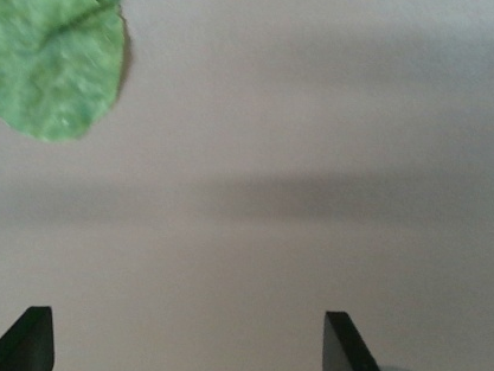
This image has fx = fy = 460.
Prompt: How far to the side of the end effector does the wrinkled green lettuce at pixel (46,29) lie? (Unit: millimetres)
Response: 94 millimetres left

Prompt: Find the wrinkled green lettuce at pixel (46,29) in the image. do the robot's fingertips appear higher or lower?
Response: lower

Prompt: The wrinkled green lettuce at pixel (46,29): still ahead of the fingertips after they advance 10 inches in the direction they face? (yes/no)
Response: no

